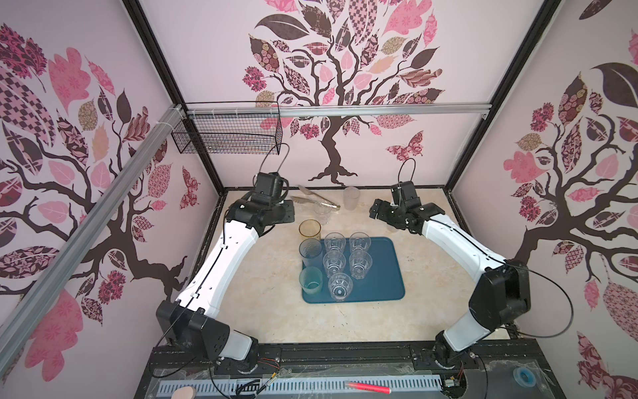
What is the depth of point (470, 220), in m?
1.148
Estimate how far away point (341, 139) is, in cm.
107.5
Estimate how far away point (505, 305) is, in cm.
45.3
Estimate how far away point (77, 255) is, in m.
0.512
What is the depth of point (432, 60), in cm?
82.2
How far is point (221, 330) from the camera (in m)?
0.451
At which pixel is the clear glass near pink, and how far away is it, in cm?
(334, 242), 97.8 cm
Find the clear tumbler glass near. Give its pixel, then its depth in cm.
(359, 261), 94.9 cm
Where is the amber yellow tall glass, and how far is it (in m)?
(308, 228), 0.917 m
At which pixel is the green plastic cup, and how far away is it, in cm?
(310, 277), 86.6 cm
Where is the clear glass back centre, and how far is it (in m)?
(322, 212), 1.124 m
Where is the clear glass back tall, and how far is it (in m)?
(351, 194), 1.112 m
